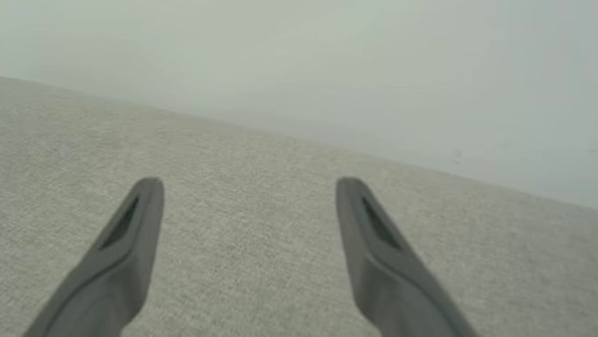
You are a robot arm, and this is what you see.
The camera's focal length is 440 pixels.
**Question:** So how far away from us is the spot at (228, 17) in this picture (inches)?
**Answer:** The camera is 19.8 in from the spot at (228, 17).

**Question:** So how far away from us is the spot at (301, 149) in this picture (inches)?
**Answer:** The camera is 12.9 in from the spot at (301, 149).

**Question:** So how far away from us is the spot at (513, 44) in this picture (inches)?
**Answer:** The camera is 16.2 in from the spot at (513, 44).

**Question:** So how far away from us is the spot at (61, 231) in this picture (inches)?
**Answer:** The camera is 8.2 in from the spot at (61, 231).

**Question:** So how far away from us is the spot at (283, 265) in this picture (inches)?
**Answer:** The camera is 7.8 in from the spot at (283, 265).

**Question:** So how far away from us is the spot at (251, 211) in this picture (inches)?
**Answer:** The camera is 9.4 in from the spot at (251, 211).

